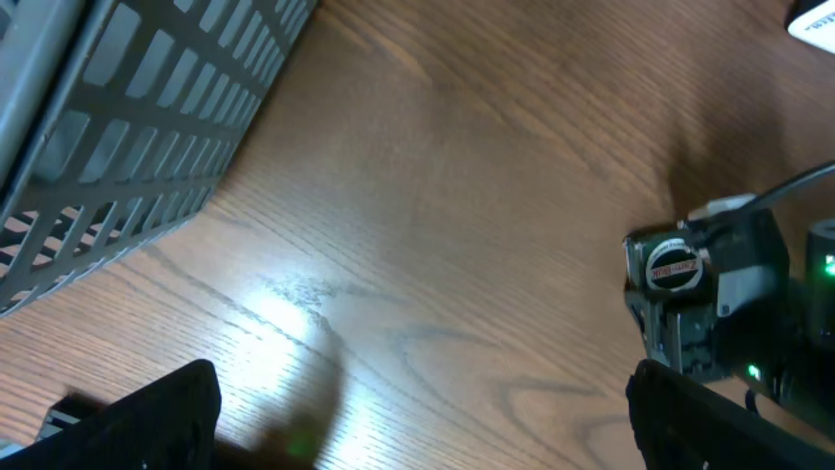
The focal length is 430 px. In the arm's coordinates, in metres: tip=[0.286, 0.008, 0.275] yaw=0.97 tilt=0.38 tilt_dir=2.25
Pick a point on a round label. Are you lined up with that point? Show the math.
Round label: pixel (673, 263)
Where the gripper would land: (383, 244)
Offset right in the image ≈ 0.226 m
Offset up in the image ≈ -0.008 m
Image right, in the arm's axes = (cos(yaw), sin(yaw)) = (cos(0.97), sin(0.97)) = (0.565, 0.825)
Image up, in the arm's axes = (-sin(yaw), cos(yaw)) = (-0.825, 0.565)
Move = offset right × image right + offset up × image up = 0.226 × (0.565, 0.825) + (-0.008) × (-0.825, 0.565) = (0.134, 0.182) m
Target = tip + move = (0.286, 0.008) + (0.134, 0.182) = (0.420, 0.190) m
Distance to move = √(0.134² + 0.182²) = 0.226 m
Lined up (within 0.02 m)? 0.226 ≥ 0.02, so no
